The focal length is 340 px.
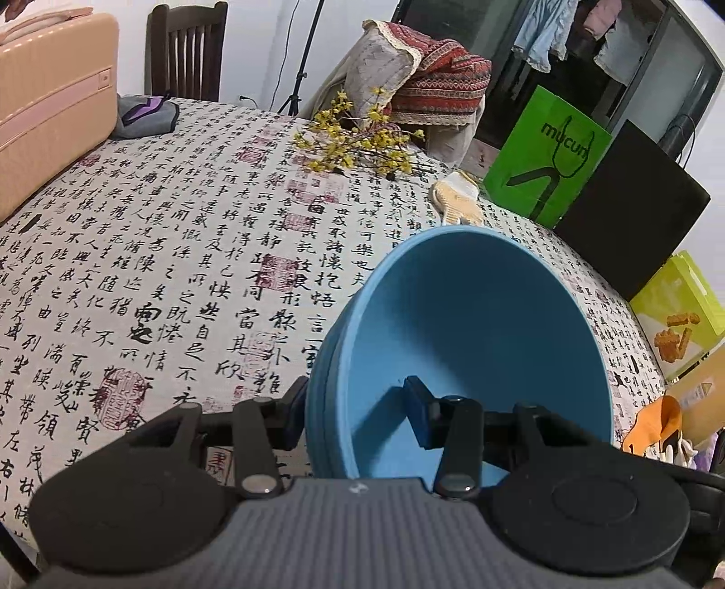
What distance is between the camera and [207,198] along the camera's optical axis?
40.2 cm

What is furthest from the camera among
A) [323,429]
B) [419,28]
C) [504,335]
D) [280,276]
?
[419,28]

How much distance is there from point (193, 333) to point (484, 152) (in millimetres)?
3640

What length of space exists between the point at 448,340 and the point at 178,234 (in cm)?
32.3

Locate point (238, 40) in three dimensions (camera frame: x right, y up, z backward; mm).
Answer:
(-538, 1153, -1095)

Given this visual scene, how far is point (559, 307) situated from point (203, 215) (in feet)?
1.279

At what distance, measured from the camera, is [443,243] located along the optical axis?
0.144m

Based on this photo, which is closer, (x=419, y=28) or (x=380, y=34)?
(x=380, y=34)

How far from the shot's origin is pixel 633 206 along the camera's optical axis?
0.538 metres

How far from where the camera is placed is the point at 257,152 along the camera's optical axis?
51.5 cm

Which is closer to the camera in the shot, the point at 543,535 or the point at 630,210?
the point at 543,535

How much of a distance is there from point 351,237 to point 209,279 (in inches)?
7.57

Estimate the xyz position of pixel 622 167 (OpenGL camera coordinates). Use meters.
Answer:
(0.562, 0.288, -0.521)

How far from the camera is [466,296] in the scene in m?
0.170

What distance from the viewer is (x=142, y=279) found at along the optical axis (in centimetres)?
29.4

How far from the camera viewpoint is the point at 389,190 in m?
0.552

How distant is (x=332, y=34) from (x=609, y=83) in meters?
2.972

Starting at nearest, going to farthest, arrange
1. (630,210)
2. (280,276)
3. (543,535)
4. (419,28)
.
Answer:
1. (543,535)
2. (280,276)
3. (630,210)
4. (419,28)

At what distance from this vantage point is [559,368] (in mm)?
155

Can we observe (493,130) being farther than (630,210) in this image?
Yes

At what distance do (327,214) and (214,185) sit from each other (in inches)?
6.64

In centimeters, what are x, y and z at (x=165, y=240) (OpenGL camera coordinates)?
(-22.1, 6.9, -33.5)

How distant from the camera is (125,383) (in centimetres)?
22.6
